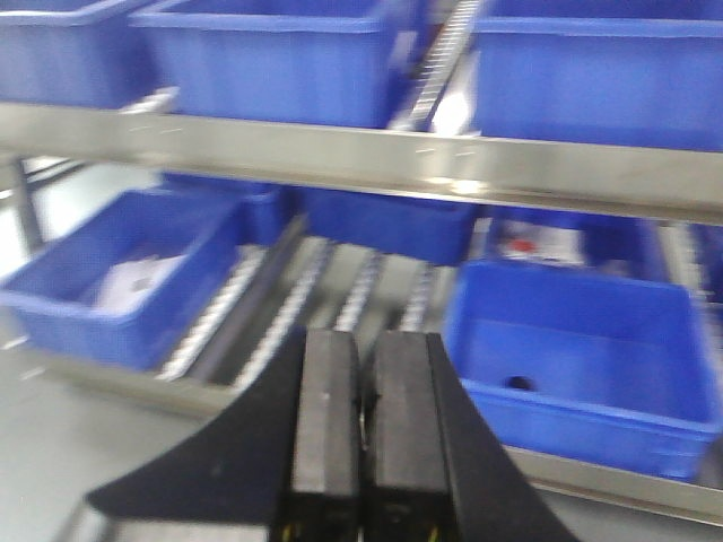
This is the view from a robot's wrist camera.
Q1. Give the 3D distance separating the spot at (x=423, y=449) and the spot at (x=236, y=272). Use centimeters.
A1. 148.6

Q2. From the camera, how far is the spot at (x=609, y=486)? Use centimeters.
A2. 108.8

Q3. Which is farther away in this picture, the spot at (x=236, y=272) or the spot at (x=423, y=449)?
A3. spot at (x=236, y=272)

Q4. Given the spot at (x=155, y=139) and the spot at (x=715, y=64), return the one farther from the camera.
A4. spot at (x=155, y=139)

